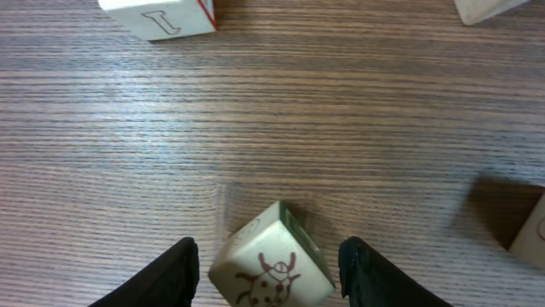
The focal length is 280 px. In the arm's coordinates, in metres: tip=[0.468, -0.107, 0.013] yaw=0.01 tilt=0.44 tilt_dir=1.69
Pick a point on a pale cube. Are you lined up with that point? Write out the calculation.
Pale cube: pixel (157, 20)
Spot straight below the gripper: (271, 252)
Error right in the image ≈ -0.042 m
Error up in the image ≈ 0.081 m
Image right, in the arm's axes = (cos(yaw), sin(yaw)) = (cos(0.01), sin(0.01)) = (1.000, 0.010)
Image up, in the arm's axes = (-sin(yaw), cos(yaw)) = (-0.010, 1.000)
Move = error right * image right + error up * image up = -0.042 * (1.000, 0.010) + 0.081 * (-0.010, 1.000) = (-0.043, 0.081) m
Target = tip + move = (0.468, -0.107) + (-0.043, 0.081) = (0.425, -0.026) m
Distance to move = sqrt((-0.043)^2 + 0.081^2) = 0.092 m
Lined up (within 0.02 m)? 0.092 >= 0.02, so no
